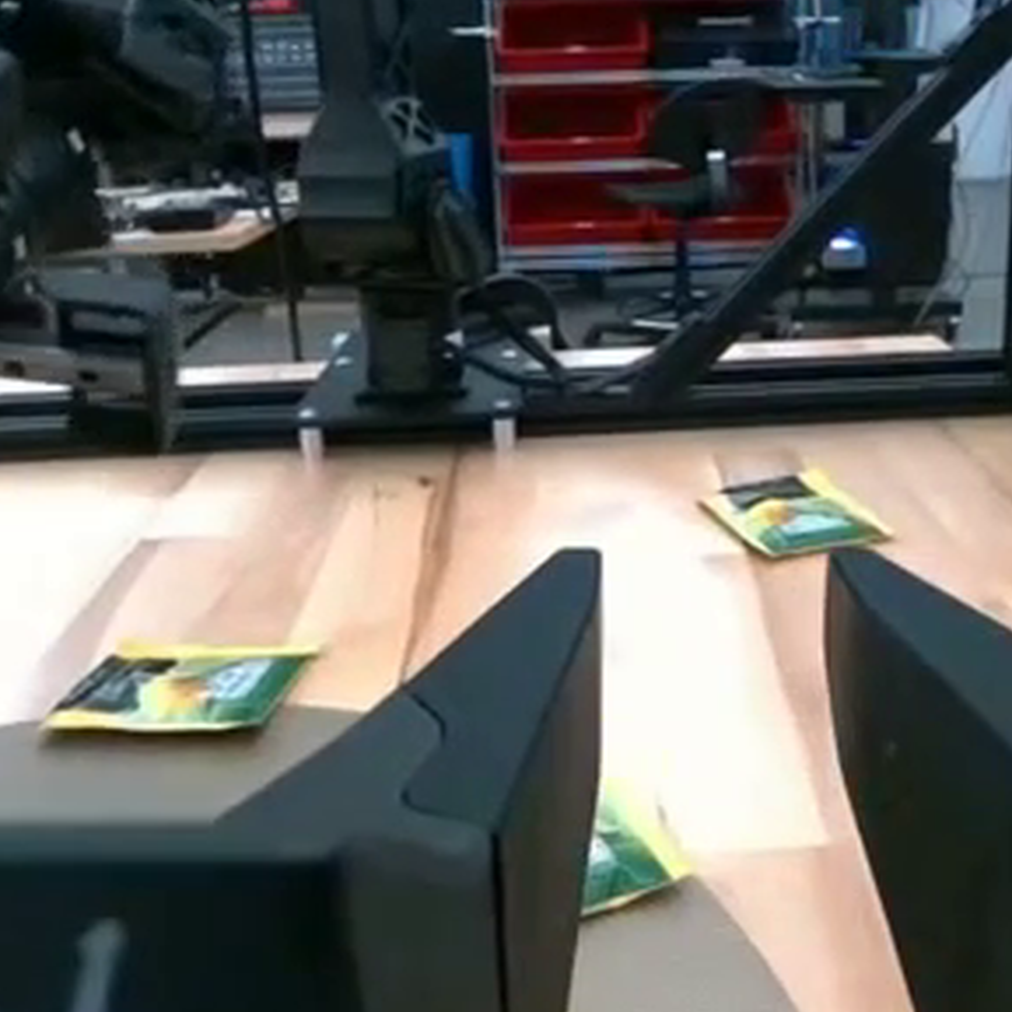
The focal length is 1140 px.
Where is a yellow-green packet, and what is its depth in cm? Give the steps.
Pixel: (159, 684)
Edge pixels: (75, 689), (288, 689)
Apparent span = 288 - 75 = 213 px
True span ~ 7.6 cm
Depth = focal length * true span / apparent span = 1140 * 7.6 / 213 = 40.7 cm
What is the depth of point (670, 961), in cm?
27.2
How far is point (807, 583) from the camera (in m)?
0.464
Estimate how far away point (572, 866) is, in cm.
8.6
